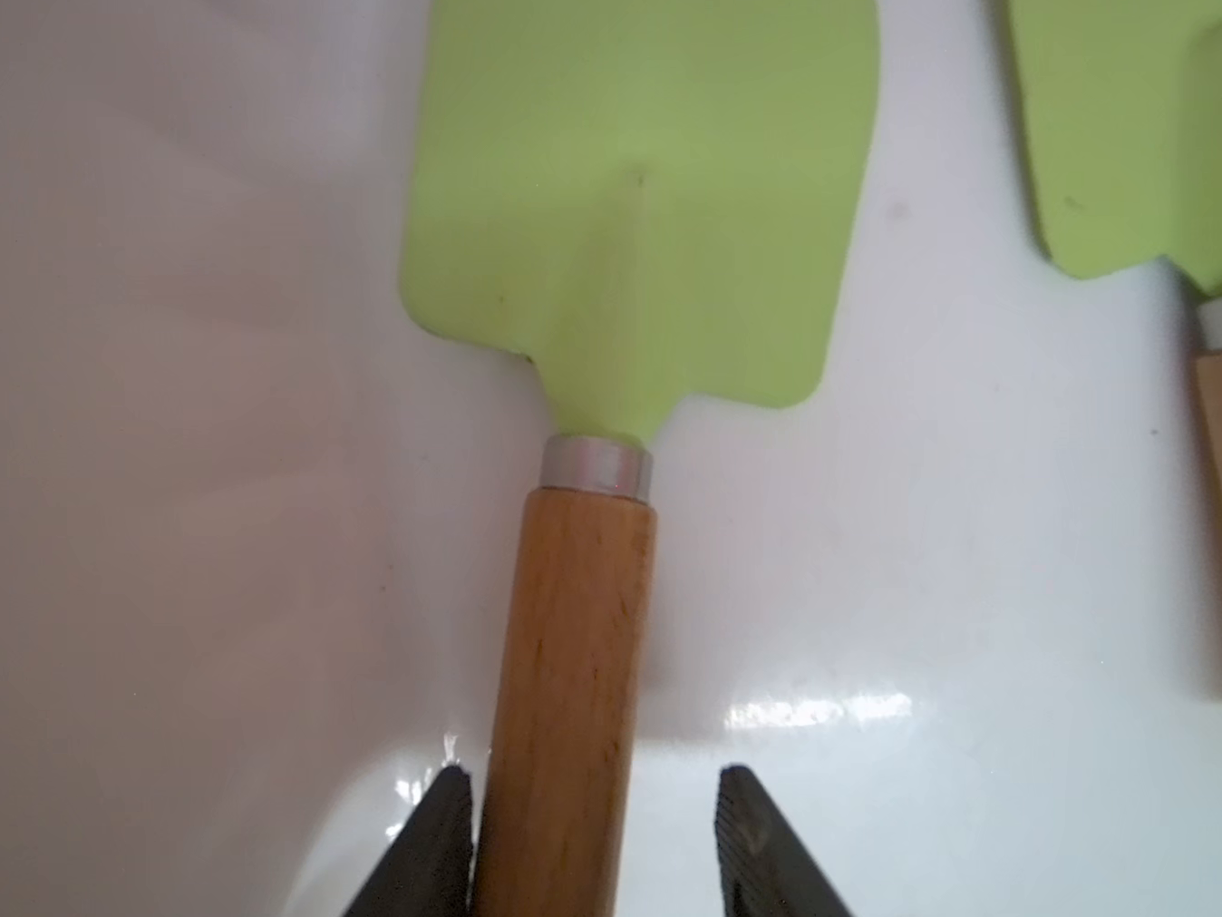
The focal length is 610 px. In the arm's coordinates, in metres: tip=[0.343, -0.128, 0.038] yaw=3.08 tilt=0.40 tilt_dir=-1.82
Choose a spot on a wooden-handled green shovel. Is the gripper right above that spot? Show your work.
Wooden-handled green shovel: pixel (653, 91)
Spot straight below the gripper: (592, 806)
Gap right in the image ≈ 0.012 m
Gap up in the image ≈ 0.105 m
Image right, in the arm's axes = (cos(yaw), sin(yaw)) = (cos(3.08), sin(3.08)) = (-0.998, 0.062)
Image up, in the arm's axes = (-sin(yaw), cos(yaw)) = (-0.062, -0.998)
Move = gap right × image right + gap up × image up = 0.012 × (-0.998, 0.062) + 0.105 × (-0.062, -0.998) = (-0.018, -0.104) m
New position = tip + move = (0.343, -0.128) + (-0.018, -0.104) = (0.325, -0.232) m
Distance to move = √((-0.018)² + (-0.104)²) = 0.106 m
Lined up (within 0.02 m)? 0.106 ≥ 0.02, so no
